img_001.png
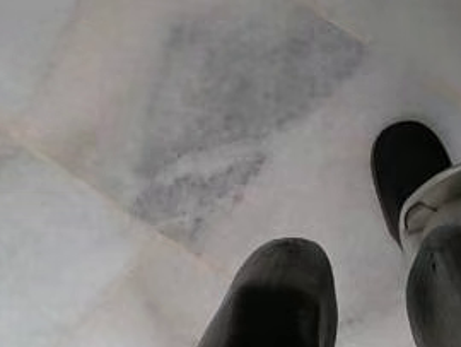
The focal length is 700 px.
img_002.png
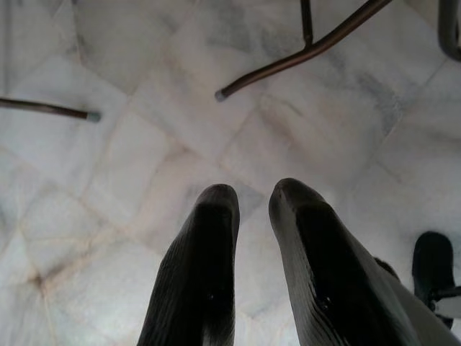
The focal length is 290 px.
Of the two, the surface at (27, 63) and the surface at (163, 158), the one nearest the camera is the surface at (163, 158).
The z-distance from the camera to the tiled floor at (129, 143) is 75 centimetres.
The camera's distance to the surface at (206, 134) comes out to 71 centimetres.
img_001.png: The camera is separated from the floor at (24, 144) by 71 centimetres.
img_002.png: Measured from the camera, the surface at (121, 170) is 74 centimetres away.
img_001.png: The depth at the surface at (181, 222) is 68 centimetres.
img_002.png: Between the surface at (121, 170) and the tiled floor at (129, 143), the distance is 7 centimetres.
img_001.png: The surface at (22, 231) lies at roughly 72 centimetres from the camera.
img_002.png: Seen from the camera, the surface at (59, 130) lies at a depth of 80 centimetres.
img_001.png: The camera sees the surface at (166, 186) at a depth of 68 centimetres.
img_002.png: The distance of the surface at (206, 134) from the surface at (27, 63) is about 59 centimetres.
